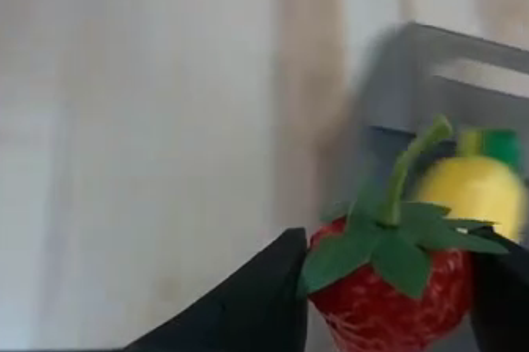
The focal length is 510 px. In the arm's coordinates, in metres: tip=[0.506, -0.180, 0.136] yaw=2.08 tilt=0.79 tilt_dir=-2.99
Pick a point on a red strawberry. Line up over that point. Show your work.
Red strawberry: pixel (391, 299)
Going straight down, the gripper lands at: (384, 250)
Offset right in the image ≈ -0.006 m
Offset up in the image ≈ -0.013 m
Image right, in the arm's axes = (cos(yaw), sin(yaw)) = (cos(2.08), sin(2.08)) = (-0.487, 0.873)
Image up, in the arm's axes = (-sin(yaw), cos(yaw)) = (-0.873, -0.487)
Move = offset right × image right + offset up × image up = -0.006 × (-0.487, 0.873) + (-0.013) × (-0.873, -0.487) = (0.014, 0.001) m
New position = tip + move = (0.506, -0.180) + (0.014, 0.001) = (0.520, -0.179) m
Length of the move = √(0.014² + 0.001²) = 0.014 m
Lined up before the move (within 0.02 m)? 0.014 < 0.02, so yes
